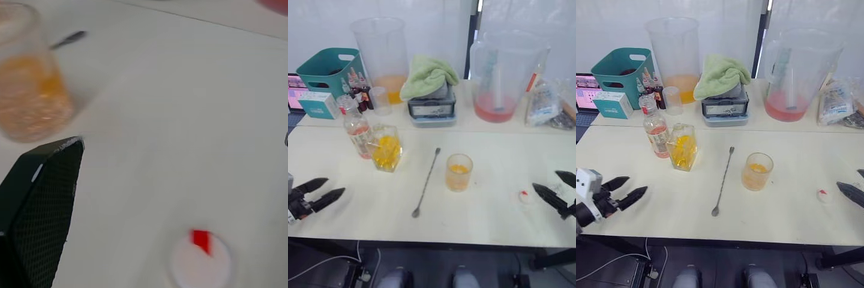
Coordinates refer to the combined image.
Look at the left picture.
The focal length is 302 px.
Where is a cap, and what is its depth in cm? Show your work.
Position in the image: (200, 266)
Opposite edges: (174, 244), (227, 284)
Size in pixels = sqrt((227 - 174)^2 + (284 - 244)^2) = 66 px
True size: about 3.8 cm
Depth = focal length * true size / size in pixels = 302 * 3.8 / 66 = 17.4 cm
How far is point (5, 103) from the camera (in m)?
0.222
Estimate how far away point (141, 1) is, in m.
0.431
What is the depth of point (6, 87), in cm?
21.7
